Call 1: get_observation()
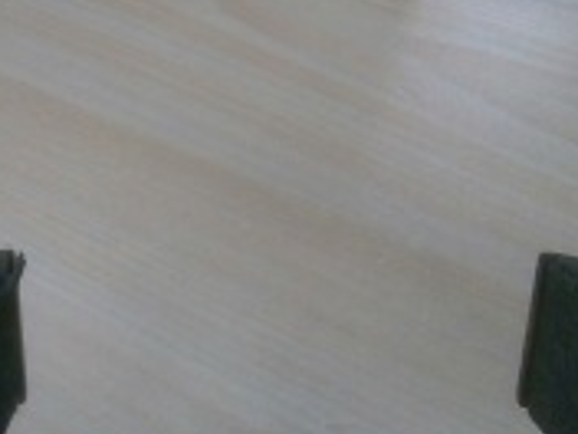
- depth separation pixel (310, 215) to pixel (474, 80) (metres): 0.03
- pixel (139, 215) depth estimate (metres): 0.17
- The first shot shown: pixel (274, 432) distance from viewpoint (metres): 0.14
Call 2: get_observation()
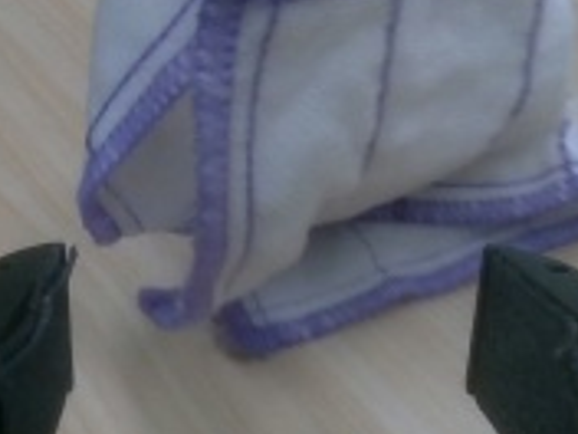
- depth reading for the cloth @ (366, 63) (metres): 0.15
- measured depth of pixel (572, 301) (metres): 0.09
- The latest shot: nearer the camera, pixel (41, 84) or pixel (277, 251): pixel (277, 251)
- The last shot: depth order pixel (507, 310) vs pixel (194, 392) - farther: pixel (194, 392)
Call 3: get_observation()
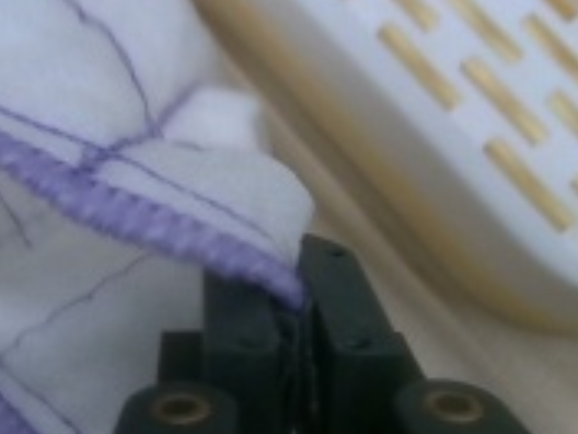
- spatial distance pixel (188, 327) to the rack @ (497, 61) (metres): 0.09
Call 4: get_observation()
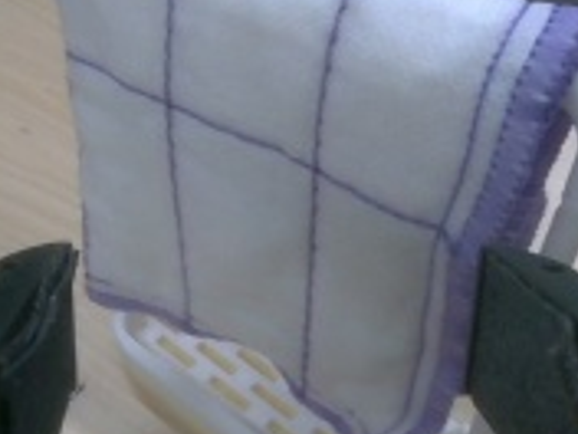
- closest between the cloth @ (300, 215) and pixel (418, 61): pixel (418, 61)
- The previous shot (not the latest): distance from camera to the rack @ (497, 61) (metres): 0.15
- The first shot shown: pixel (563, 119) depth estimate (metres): 0.19
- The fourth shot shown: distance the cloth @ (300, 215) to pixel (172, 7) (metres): 0.06
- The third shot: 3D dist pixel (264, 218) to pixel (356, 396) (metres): 0.03
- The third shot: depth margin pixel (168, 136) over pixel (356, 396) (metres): 0.05
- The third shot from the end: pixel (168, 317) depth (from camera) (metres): 0.18
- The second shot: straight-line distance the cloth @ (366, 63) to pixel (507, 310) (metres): 0.07
